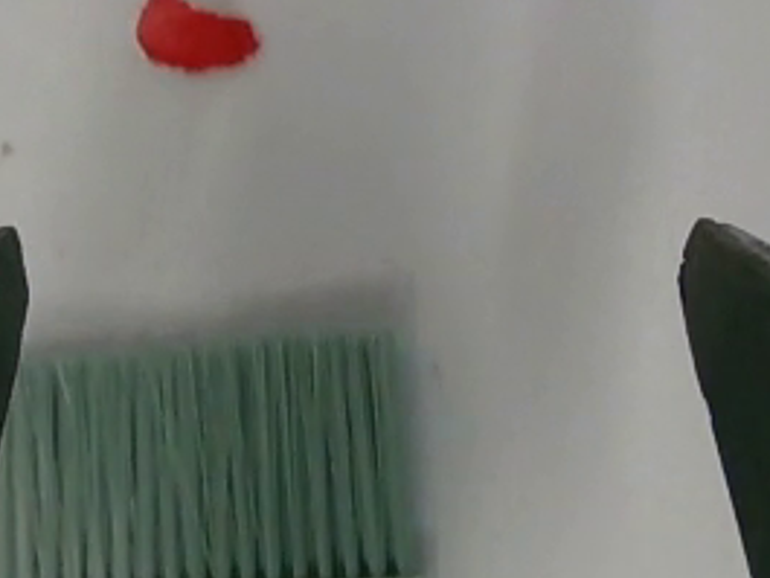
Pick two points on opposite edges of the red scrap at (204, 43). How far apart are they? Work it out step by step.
Real size ≈ 3.3 cm
Endpoints: (139, 12), (244, 62)
Apparent size = √((244 − 139)² + (62 − 12)²) = 116 px
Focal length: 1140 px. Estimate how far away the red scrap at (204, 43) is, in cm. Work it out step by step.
Distance = focal length × real size / apparent size = 1140 × 3.3 / 116 = 32.4 cm
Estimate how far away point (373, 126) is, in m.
0.320
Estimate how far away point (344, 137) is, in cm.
32.1
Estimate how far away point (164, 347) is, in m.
0.316
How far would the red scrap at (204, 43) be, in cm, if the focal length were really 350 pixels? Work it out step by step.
Distance = focal length × real size / apparent size = 350 × 3.3 / 116 = 10.0 cm
